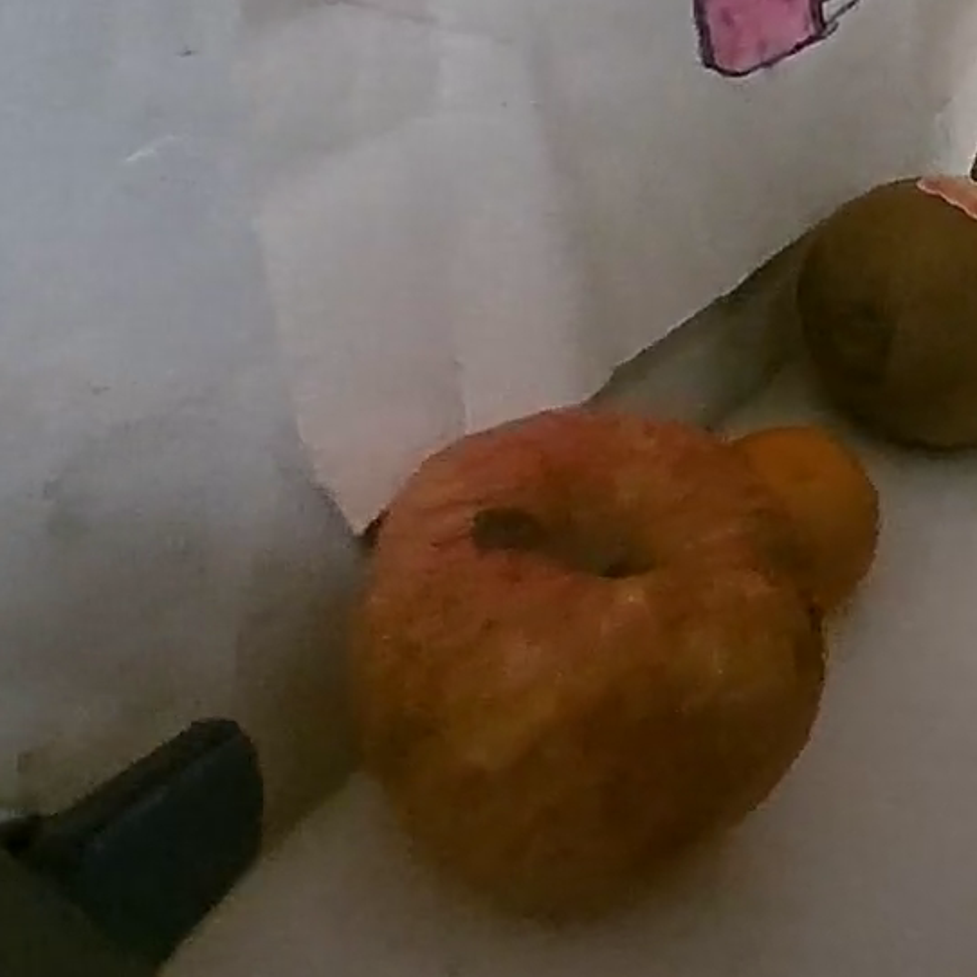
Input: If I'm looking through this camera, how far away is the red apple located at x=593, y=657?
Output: Its depth is about 14.8 centimeters.
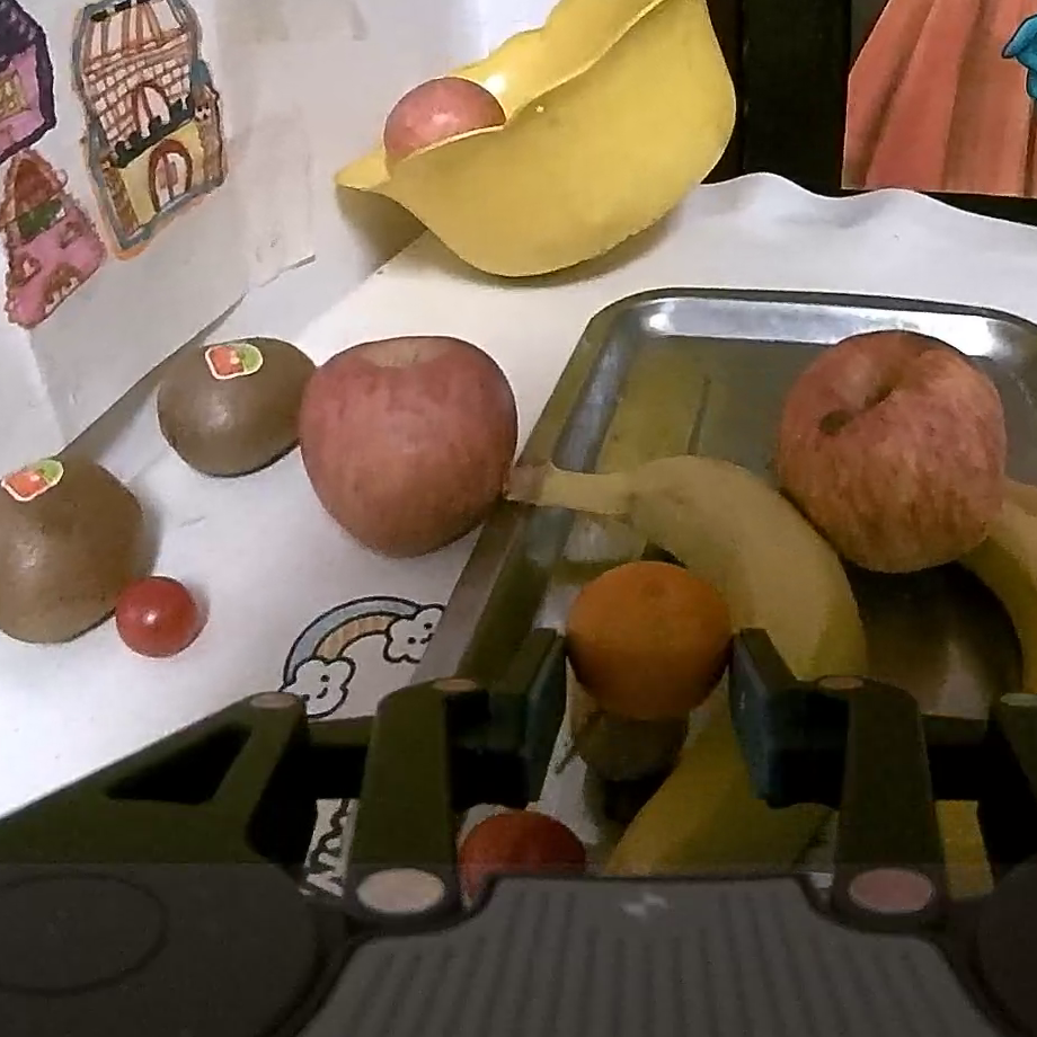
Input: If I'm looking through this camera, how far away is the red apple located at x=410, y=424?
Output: Its depth is about 22.8 centimeters.
